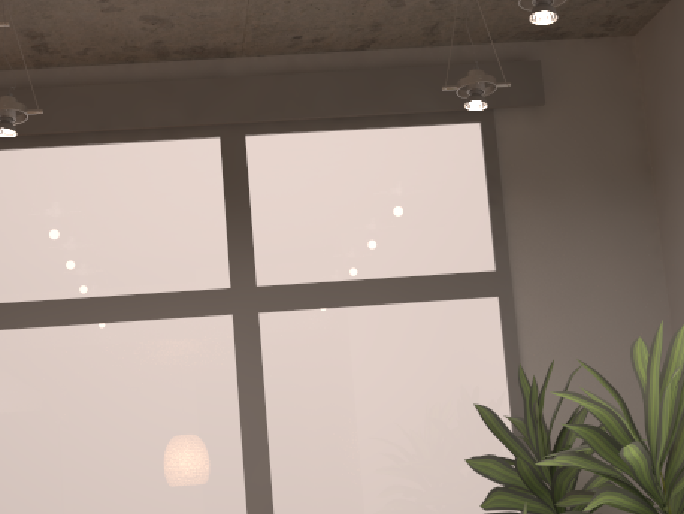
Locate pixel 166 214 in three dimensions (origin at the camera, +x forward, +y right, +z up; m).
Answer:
(4.99, -0.67, 0.16)

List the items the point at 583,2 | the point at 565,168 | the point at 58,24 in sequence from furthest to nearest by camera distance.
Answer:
the point at 565,168
the point at 583,2
the point at 58,24

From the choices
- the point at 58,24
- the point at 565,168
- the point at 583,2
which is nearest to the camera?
the point at 58,24

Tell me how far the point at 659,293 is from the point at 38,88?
2.51 m

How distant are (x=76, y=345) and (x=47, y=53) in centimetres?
110

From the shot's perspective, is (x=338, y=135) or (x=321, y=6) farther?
(x=338, y=135)

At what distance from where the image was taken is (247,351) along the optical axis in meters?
4.93

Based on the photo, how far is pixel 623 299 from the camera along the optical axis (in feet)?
16.9

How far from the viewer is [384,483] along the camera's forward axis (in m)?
4.91

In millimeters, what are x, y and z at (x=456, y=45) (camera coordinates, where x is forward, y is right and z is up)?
(5244, 446, 831)

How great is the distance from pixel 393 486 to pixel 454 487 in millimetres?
229

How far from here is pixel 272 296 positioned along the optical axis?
4.97 metres

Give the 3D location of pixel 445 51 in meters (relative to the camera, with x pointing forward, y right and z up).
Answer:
(5.23, 0.40, 0.81)

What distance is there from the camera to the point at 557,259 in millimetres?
5145

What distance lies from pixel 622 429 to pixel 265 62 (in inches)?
92.2

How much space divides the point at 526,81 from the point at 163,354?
5.78ft

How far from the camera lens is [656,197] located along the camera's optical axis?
205 inches

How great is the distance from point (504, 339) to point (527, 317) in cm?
13

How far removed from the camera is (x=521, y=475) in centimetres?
441

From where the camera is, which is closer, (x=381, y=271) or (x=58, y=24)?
(x=58, y=24)

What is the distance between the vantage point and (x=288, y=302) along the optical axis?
498 cm

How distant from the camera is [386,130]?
5.15m

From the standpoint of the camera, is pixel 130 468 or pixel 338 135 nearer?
pixel 130 468
